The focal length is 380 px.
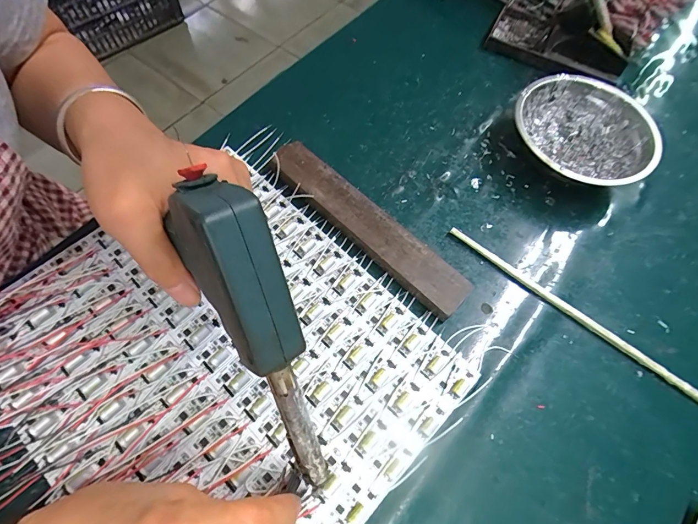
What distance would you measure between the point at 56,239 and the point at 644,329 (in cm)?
53.1

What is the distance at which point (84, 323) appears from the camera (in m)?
0.274

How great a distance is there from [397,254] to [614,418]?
0.191 meters

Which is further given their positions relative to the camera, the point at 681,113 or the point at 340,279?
the point at 681,113

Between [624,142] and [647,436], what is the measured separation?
0.249 meters

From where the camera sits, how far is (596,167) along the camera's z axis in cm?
35.1

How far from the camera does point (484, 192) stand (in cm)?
34.8

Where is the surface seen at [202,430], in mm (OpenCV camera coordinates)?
(-96, 111, 248)

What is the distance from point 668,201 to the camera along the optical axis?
0.346 metres

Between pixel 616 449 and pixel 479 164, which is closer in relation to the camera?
pixel 616 449

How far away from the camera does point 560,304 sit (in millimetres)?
300

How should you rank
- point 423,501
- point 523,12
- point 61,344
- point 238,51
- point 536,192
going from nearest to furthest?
point 423,501 → point 61,344 → point 536,192 → point 523,12 → point 238,51

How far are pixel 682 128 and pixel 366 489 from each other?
0.439 metres

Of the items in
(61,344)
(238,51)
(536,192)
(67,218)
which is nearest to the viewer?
(61,344)

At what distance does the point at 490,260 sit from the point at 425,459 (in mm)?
162

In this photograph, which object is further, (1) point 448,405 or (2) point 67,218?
(2) point 67,218

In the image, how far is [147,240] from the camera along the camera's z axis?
19.1 cm

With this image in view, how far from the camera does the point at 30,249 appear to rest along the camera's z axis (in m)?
0.337

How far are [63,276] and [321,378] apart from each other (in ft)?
0.683

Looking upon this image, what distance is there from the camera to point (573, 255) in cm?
32.1

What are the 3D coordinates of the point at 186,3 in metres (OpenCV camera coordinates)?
(-0.780, -1.246, 1.817)

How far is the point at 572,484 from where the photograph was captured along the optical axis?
0.248 m

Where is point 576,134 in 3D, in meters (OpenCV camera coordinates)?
(0.222, -0.124, 0.368)
